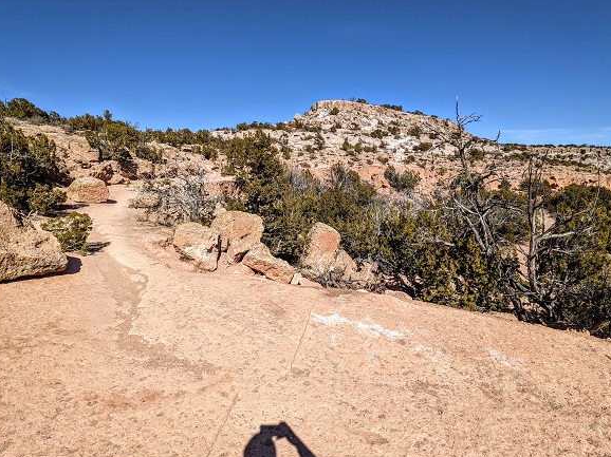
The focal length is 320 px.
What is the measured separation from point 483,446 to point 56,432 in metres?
3.90

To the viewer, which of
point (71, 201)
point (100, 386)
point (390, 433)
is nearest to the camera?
point (390, 433)

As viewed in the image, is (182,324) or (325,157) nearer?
(182,324)

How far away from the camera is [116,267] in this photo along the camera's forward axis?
7.33 metres

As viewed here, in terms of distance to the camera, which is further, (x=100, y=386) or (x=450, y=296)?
(x=450, y=296)

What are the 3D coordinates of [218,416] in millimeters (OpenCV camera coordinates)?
(-876, 1899, 3279)

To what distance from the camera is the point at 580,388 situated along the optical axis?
3575 mm

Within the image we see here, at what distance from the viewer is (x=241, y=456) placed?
2.86 meters

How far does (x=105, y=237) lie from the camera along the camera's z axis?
31.4 feet

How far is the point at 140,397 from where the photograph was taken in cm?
351

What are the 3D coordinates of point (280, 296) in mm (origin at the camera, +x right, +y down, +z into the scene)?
(-466, 1288, 6166)

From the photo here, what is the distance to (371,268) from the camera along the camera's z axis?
10766 mm

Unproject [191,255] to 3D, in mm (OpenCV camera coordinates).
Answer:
(-2876, 703, 8325)

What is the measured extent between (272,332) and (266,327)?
190 millimetres

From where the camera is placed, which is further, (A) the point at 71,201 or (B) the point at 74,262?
(A) the point at 71,201

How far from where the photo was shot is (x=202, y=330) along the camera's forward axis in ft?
16.1

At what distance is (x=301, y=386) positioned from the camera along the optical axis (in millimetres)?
3727

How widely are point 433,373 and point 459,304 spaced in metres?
3.42

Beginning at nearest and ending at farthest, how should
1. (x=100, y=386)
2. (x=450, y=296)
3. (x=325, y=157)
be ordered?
(x=100, y=386), (x=450, y=296), (x=325, y=157)

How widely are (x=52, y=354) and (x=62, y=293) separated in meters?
1.91

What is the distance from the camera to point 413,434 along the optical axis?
9.98ft

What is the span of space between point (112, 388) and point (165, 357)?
0.72 meters

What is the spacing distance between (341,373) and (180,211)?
36.6ft
